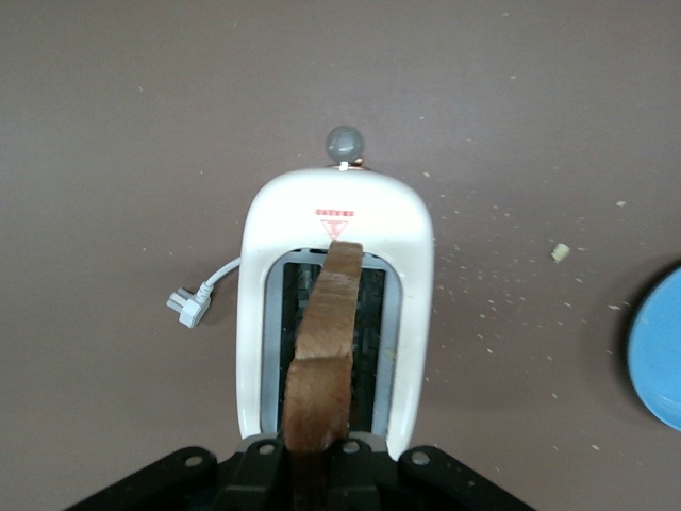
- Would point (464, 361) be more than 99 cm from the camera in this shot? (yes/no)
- no
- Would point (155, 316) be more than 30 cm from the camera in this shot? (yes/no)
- yes
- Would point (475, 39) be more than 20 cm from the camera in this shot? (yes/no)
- yes
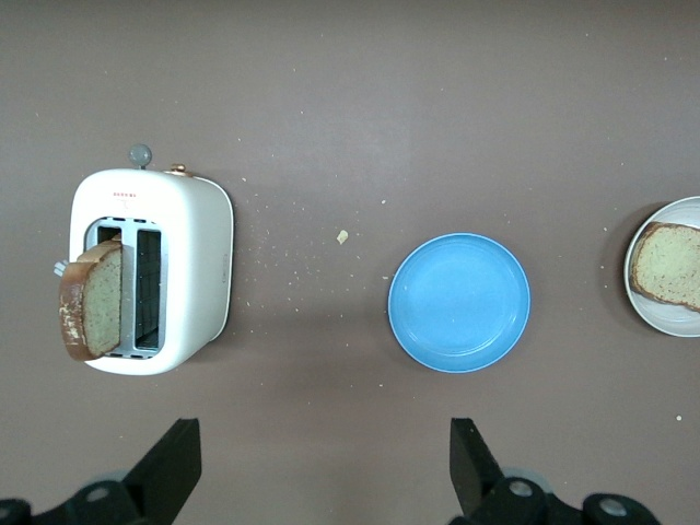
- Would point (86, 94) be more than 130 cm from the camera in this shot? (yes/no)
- no
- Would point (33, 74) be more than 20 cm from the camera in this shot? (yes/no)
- yes
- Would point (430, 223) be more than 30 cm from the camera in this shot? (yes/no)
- yes
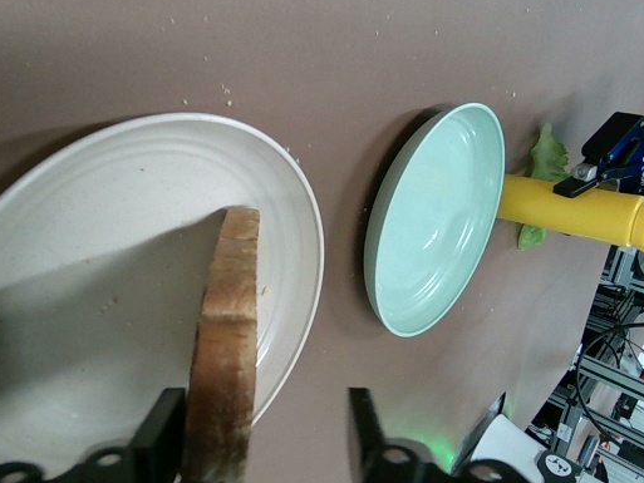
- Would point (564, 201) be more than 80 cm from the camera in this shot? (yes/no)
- no
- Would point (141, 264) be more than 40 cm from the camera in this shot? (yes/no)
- no
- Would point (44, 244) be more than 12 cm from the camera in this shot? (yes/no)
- yes
